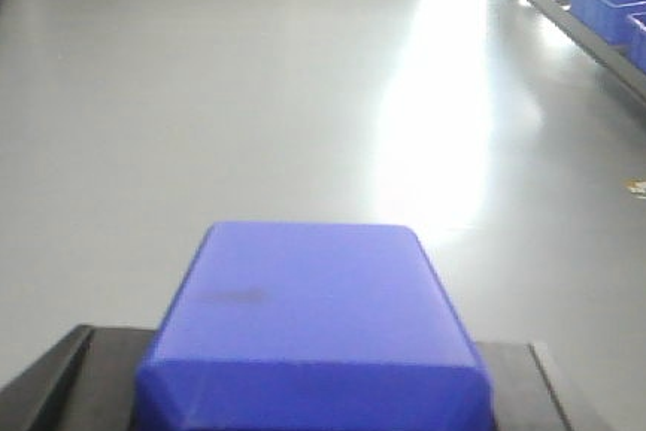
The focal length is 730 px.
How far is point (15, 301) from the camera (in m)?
1.67
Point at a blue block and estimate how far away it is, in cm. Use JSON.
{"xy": [314, 389], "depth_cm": 8.4}
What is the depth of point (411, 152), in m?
2.37
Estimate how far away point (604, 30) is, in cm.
267.1
